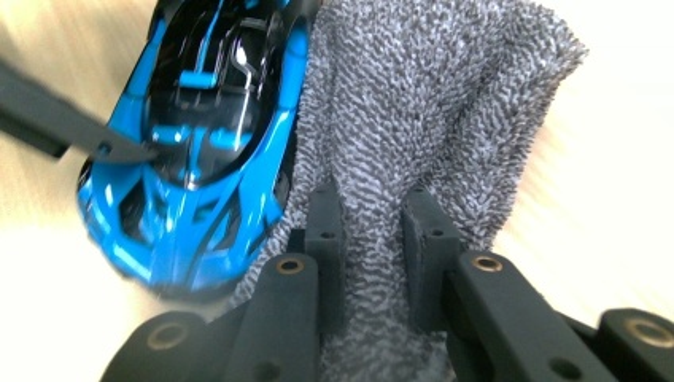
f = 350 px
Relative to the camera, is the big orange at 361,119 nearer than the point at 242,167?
I can't answer that: there isn't a big orange in the photo.

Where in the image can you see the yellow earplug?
I can't see the yellow earplug here.

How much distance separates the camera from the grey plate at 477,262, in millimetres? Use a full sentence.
I'd need a view that shows the grey plate, and this one doesn't.

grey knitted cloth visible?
Yes

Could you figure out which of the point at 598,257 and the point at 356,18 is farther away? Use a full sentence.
When the point at 598,257 and the point at 356,18 are compared by camera distance, the farther is the point at 598,257.

